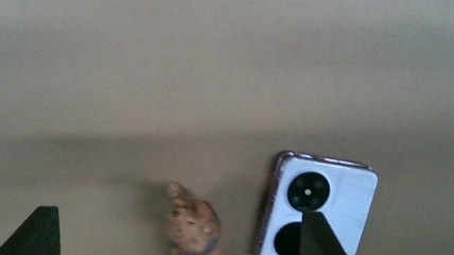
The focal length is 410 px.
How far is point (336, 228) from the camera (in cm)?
30.2
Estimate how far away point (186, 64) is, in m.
0.29
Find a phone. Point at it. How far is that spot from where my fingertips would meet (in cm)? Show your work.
Where the fingertips would meet: at (181, 235), depth ≈ 16.4 cm
Phone: at (336, 187), depth ≈ 29.6 cm
Ahead = object depth − fingertip depth = 29.6 − 16.4 = 13.2 cm
Right of the fingertips ≈ 10.4 cm
Down from the fingertips ≈ 1.5 cm
Distance = √(ahead² + right² + down²) = √(13.2² + 10.4² + 1.5²) = 16.9 cm
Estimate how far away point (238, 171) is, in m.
0.30
